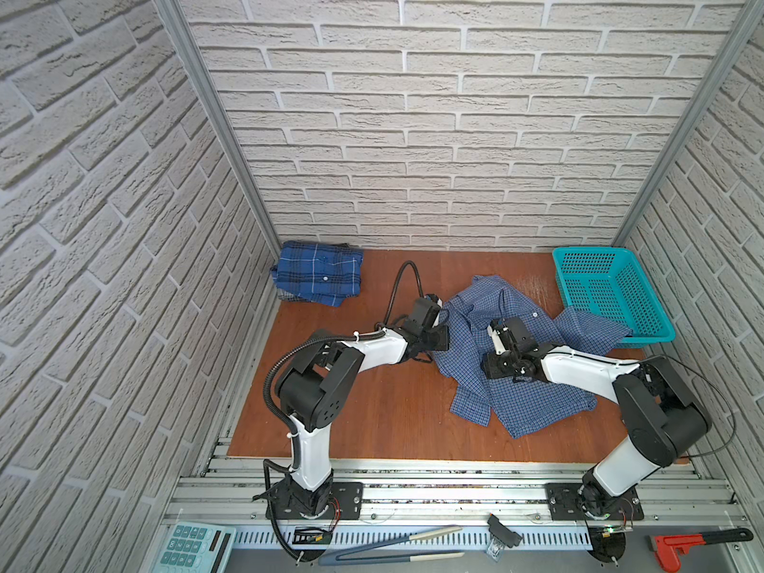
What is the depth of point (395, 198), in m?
1.107
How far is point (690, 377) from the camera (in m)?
0.898
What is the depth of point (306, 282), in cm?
103.9
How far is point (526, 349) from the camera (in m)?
0.716
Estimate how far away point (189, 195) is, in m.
0.797
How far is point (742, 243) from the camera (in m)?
0.750
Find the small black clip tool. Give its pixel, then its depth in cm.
(511, 538), 69.7 cm
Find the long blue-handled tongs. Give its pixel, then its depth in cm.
(334, 559), 67.7 cm
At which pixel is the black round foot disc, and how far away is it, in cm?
(607, 545), 71.8 cm
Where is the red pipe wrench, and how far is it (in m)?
(667, 546), 0.694 m
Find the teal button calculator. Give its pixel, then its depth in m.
(187, 547), 0.677 m
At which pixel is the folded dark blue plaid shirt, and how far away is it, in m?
(300, 271), 1.053 m
